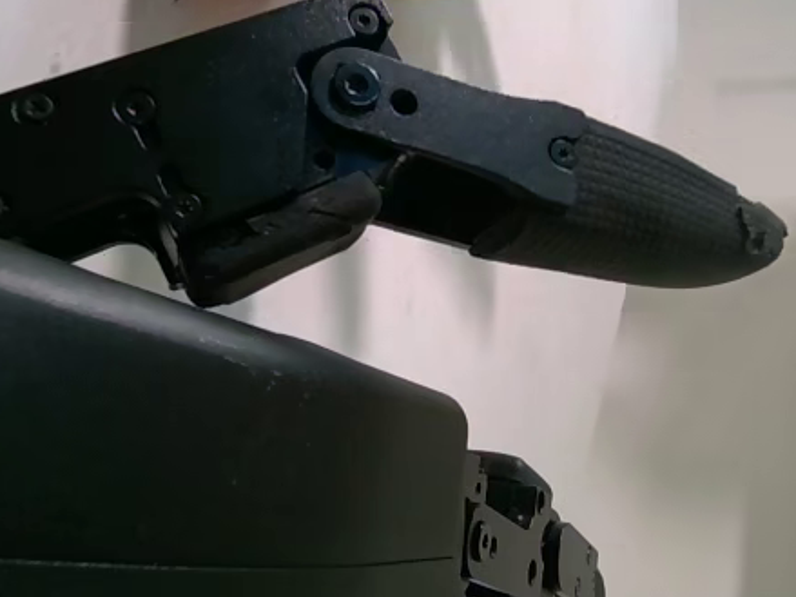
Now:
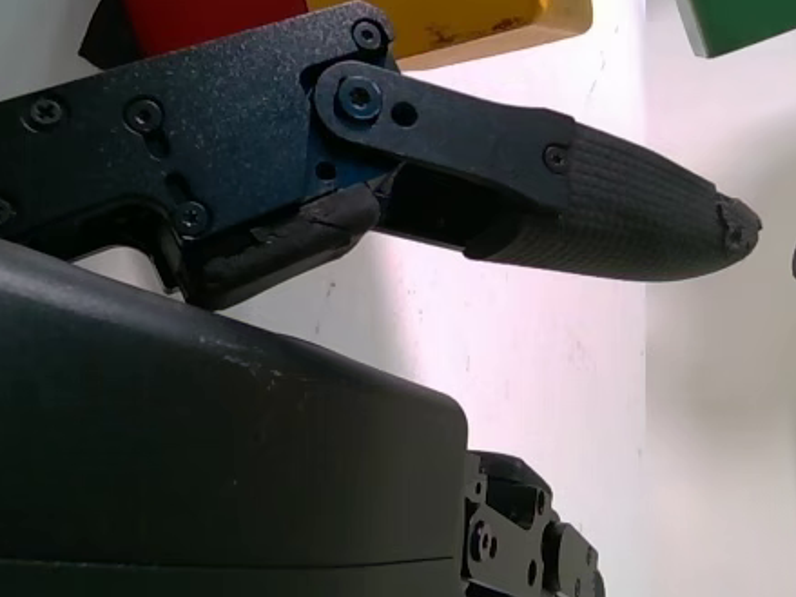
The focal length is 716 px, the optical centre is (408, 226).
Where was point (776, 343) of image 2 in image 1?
[743, 415]
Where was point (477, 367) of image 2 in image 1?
[419, 318]
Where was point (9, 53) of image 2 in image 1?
out of view
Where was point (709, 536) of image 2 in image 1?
[639, 589]
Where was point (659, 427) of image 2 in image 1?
[612, 473]
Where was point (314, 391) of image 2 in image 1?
on the gripper
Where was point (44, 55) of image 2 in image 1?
out of view
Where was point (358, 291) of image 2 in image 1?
hidden
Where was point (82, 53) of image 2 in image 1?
out of view
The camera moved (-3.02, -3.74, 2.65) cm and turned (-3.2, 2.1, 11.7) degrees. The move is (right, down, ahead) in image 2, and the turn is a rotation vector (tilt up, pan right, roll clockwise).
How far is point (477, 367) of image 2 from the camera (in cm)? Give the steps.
Match in image 1: (419, 318)
Lens distortion: small
Corrected for the turn = (419, 318) rotated by (3.2, -2.1, -11.7) degrees = (407, 276)
Parallax in y = 276 - 367 = -91 px
Pixels from centre = 276 - 226 = 50 px
Depth = (focal length * move down - pixels from centre * move ahead) / parallax = (716 * (-3.74) - 50 * 2.65) / (-91) = (-2677.84 - 132.5) / (-91) = -2810.34 / (-91) = 30.9 cm
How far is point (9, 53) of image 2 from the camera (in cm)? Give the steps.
Match in image 1: out of view, so can't triangulate
Depth ≈ 13.7 cm
